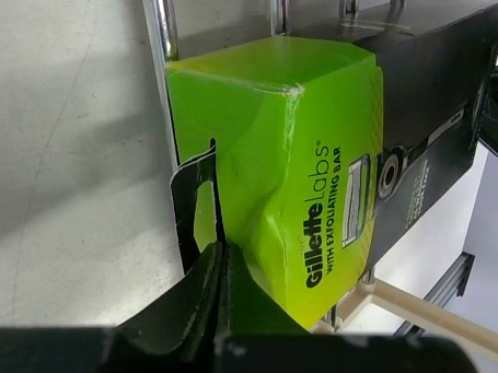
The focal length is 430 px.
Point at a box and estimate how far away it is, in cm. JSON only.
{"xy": [343, 123], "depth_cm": 14.0}
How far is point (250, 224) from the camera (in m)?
0.138
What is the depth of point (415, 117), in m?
0.184
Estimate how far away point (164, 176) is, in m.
0.198
